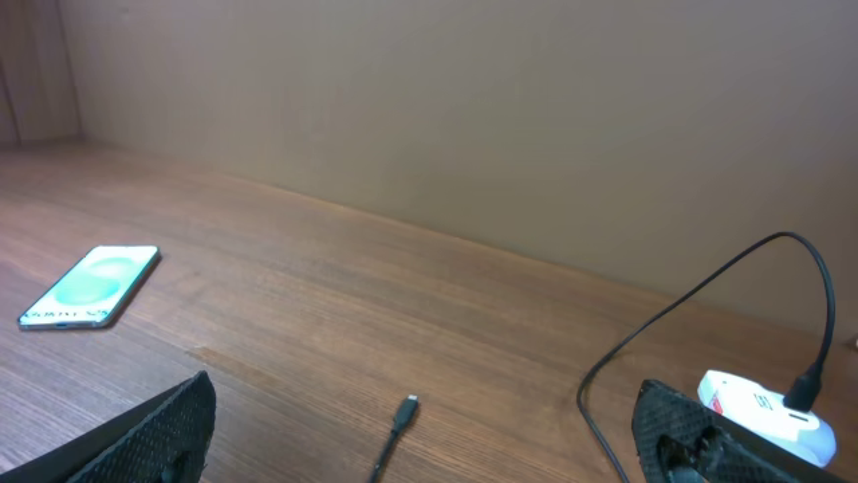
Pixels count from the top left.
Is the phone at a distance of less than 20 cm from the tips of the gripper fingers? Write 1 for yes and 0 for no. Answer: 0
